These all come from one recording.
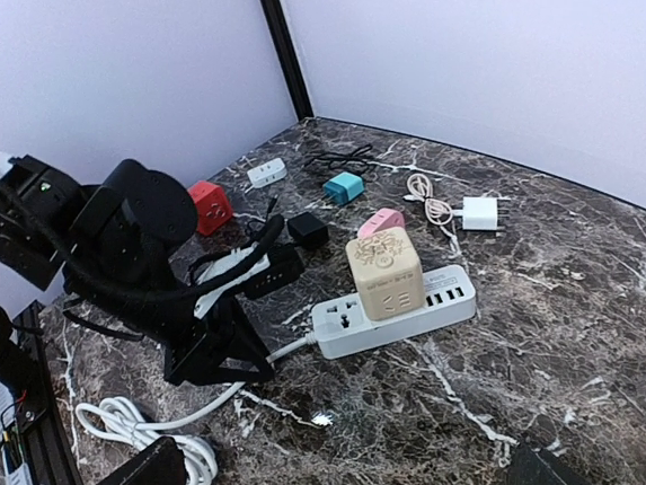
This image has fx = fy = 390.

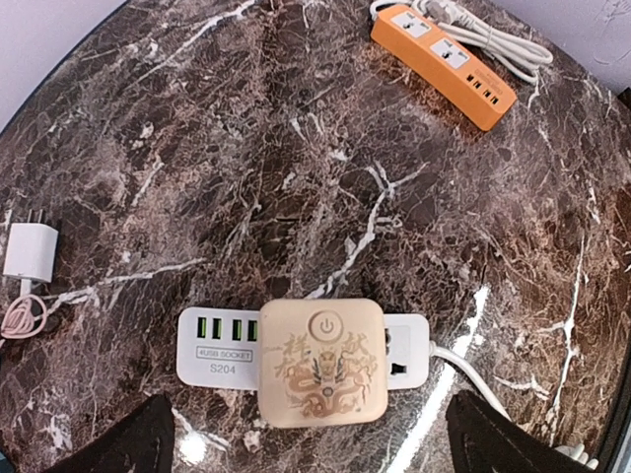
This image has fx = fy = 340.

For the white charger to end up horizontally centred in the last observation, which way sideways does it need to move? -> right
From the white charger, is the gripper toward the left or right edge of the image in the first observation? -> left
